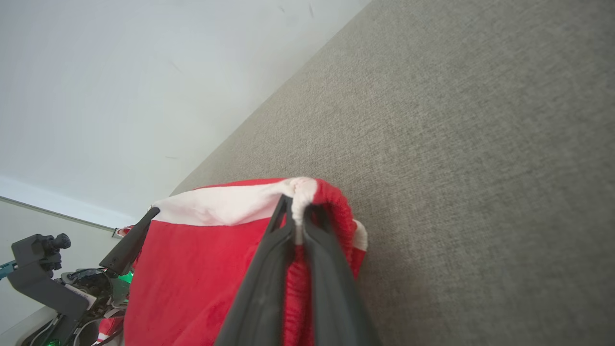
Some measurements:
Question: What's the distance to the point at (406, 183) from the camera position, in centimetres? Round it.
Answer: Close to 12 centimetres.

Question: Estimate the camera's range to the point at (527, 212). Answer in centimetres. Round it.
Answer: Roughly 8 centimetres.

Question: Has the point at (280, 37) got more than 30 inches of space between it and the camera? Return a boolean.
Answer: False

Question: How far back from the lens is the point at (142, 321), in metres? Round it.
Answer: Estimated at 0.20 metres.

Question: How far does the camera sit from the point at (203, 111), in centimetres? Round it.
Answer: 55 centimetres from the camera.

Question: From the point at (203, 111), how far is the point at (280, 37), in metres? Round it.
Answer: Estimated: 0.25 metres.

